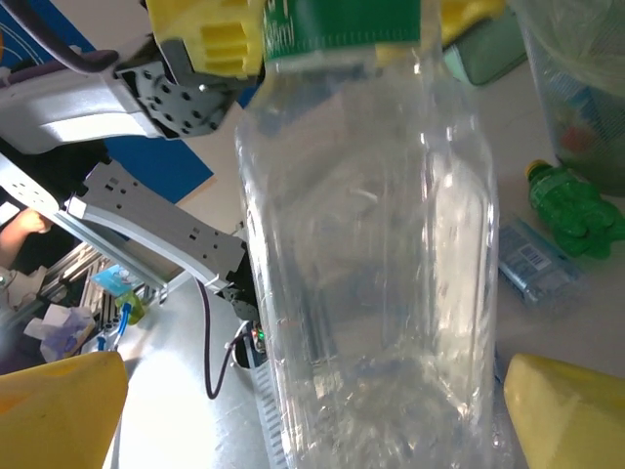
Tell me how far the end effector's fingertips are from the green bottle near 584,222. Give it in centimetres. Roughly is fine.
39cm
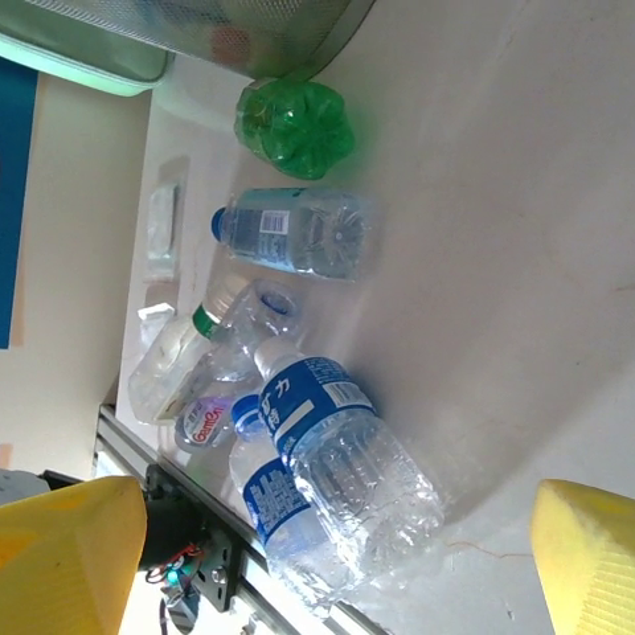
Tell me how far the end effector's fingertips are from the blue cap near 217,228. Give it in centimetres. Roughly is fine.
36cm
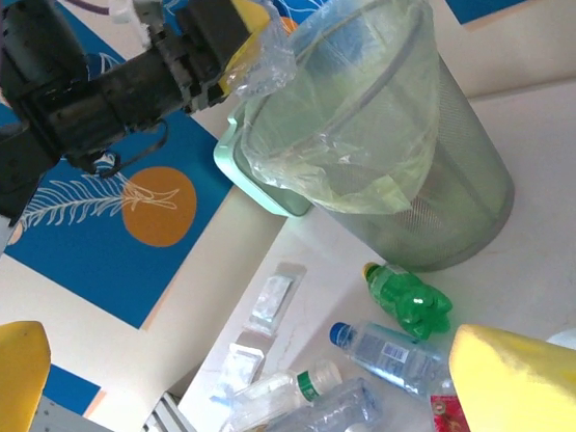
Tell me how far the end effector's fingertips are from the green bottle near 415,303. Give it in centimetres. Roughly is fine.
43cm
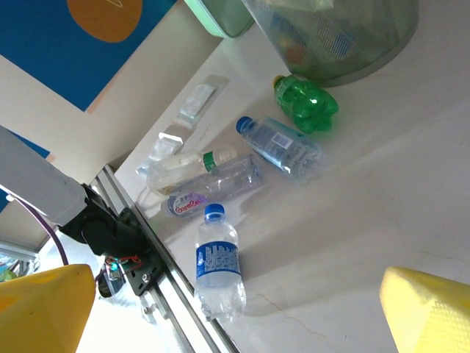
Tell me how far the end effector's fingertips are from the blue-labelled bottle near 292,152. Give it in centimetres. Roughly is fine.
30cm
